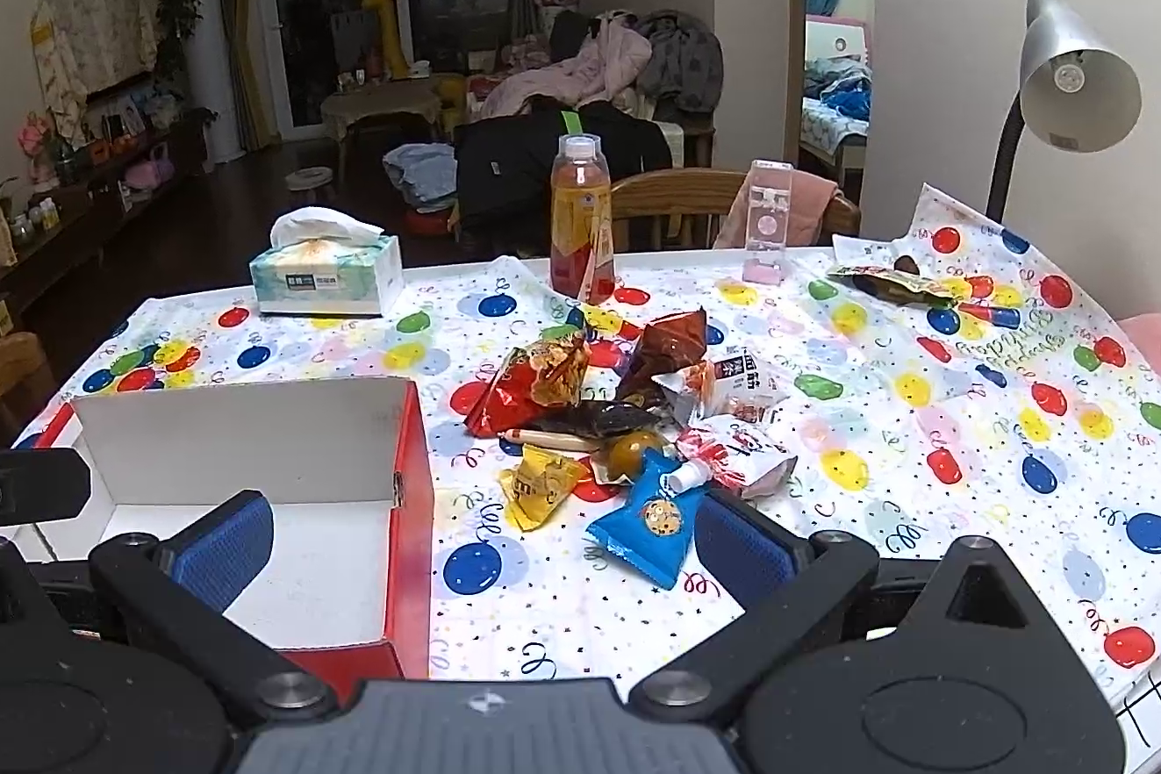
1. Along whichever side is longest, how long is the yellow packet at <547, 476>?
approximately 5.7 cm
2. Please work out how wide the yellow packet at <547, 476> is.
approximately 3.9 cm
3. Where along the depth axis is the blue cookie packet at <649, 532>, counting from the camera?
approximately 40.2 cm
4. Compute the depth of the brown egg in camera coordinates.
approximately 46.7 cm
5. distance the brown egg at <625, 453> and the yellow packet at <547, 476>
approximately 6.5 cm
